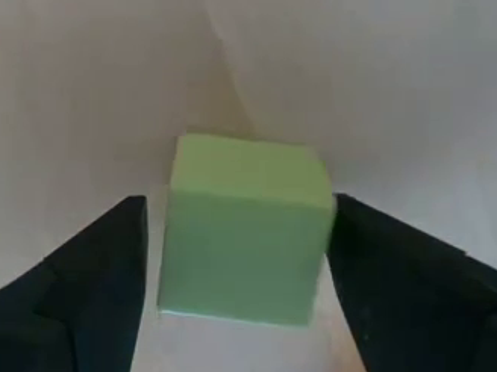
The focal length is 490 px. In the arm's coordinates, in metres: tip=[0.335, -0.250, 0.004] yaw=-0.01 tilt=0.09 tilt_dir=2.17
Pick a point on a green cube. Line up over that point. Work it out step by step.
Green cube: at (247, 229)
Spot straight below the gripper: (230, 225)
Offset right in the picture ≈ 0.003 m
Offset up in the picture ≈ 0.006 m
Picture right, in the arm's axes = (cos(yaw), sin(yaw)) = (cos(-0.01), sin(-0.01)) = (1.000, -0.010)
Picture up, in the arm's axes = (-sin(yaw), cos(yaw)) = (0.010, 1.000)
Move = offset right * picture right + offset up * picture up = 0.003 * (1.000, -0.010) + 0.006 * (0.010, 1.000) = (0.003, 0.006) m
Goal = tip + move = (0.335, -0.250) + (0.003, 0.006) = (0.338, -0.244) m
Length of the move = sqrt(0.003^2 + 0.006^2) = 0.007 m
Lined up before moving (within 0.02 m)? 0.007 < 0.02, so yes
